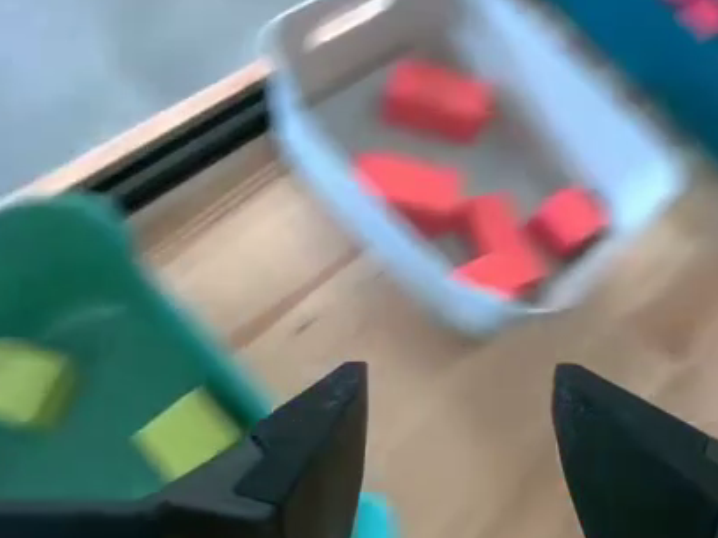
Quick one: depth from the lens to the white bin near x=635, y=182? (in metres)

about 0.307 metres

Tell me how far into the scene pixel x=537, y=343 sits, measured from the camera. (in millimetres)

about 321 millimetres

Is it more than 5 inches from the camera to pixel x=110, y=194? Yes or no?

yes

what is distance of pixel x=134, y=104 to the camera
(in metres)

about 1.334 metres

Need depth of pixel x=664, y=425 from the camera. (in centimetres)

about 7.3 centimetres

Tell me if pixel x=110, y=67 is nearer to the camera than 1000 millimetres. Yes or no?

no

